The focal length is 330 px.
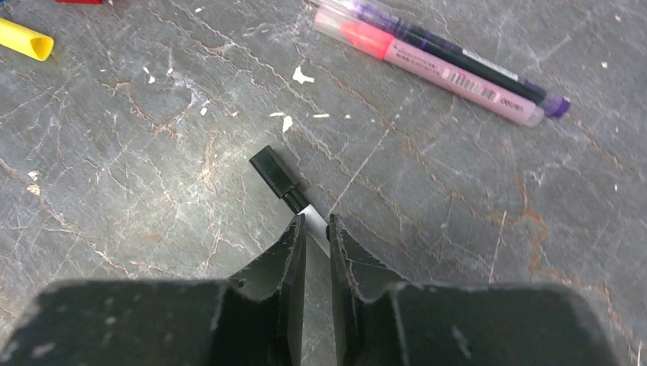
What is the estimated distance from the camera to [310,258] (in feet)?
0.523

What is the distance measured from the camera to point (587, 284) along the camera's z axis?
0.523 ft

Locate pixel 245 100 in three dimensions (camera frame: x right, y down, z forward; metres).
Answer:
(-0.038, -0.042, 0.165)

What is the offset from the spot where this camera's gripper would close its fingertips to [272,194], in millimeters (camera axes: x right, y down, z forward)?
(-22, -12, 12)

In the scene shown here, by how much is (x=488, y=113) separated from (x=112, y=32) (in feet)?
0.642

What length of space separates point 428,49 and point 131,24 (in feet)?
0.492

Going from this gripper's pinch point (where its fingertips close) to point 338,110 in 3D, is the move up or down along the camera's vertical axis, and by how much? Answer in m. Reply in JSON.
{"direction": "up", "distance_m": 0.053}

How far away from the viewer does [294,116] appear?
164 millimetres

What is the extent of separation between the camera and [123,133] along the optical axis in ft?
0.536

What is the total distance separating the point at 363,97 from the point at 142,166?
11.5 centimetres

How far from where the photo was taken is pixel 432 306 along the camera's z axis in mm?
33

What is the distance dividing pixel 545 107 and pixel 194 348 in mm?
182

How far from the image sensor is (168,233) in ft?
0.525

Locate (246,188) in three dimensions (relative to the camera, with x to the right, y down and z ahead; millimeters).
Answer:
(-37, 2, 162)

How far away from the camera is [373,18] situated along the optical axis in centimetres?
16.3

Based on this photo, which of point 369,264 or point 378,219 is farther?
point 378,219

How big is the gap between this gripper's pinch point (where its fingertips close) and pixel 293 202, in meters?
0.017

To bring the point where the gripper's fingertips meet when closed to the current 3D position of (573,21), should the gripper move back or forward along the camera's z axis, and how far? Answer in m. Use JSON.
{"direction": "forward", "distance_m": 0.020}

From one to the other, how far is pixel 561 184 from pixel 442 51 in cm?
8.9

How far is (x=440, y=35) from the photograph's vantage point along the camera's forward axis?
16.8 centimetres

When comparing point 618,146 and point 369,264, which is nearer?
point 369,264

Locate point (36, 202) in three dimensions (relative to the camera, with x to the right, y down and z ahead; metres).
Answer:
(-0.140, 0.009, 0.161)

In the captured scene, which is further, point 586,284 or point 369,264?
point 586,284

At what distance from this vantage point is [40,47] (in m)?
0.161

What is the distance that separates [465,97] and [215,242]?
5.52 inches
